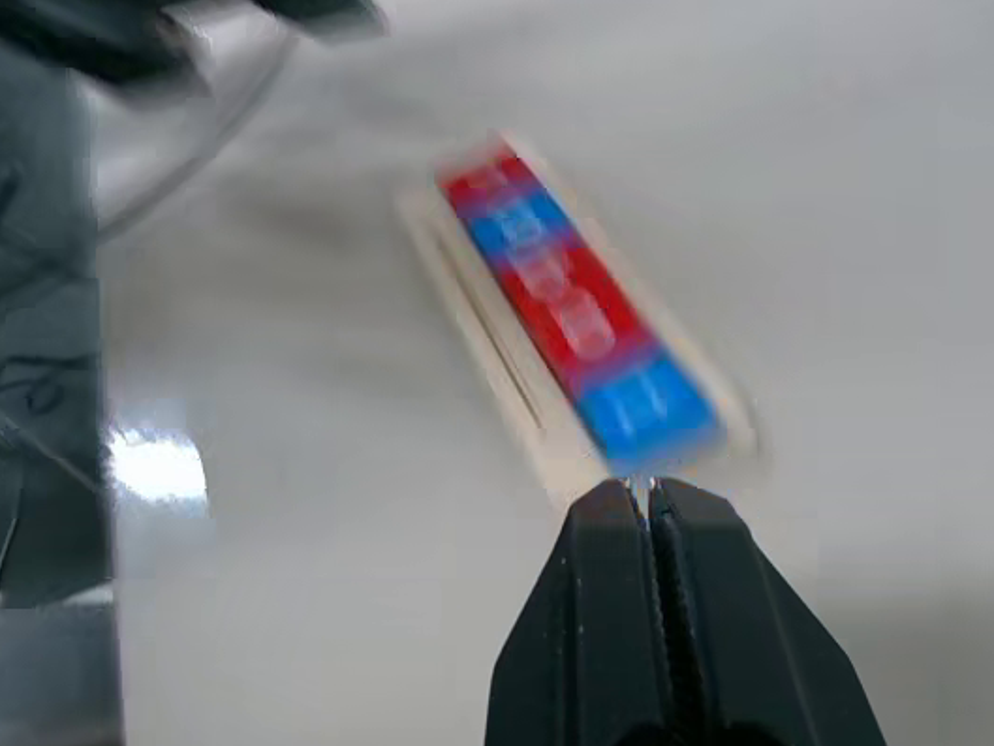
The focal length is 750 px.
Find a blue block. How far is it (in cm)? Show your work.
Location: (645, 414)
Endpoints: (594, 438), (697, 389)
Size in pixels = √((697 - 594)² + (438 - 389)²) = 114 px
Actual size ≈ 3.3 cm
Distance = focal length · actual size / size in pixels = 750 · 3.3 / 114 = 21.7 cm
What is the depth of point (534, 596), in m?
0.075
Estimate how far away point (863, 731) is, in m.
0.061
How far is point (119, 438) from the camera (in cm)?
24.8
